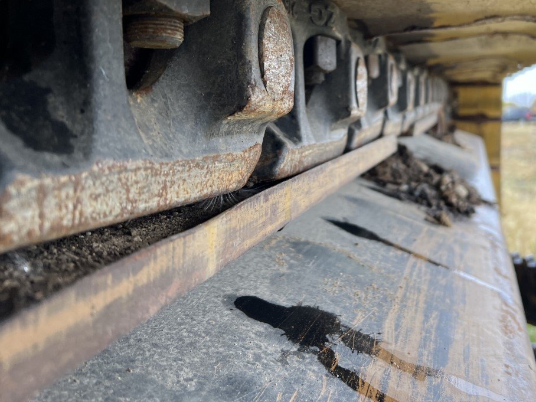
[request] Please report the distance between the lens and the threaded bolt end.
[reply] It's roughly 23.5 cm from the lens.
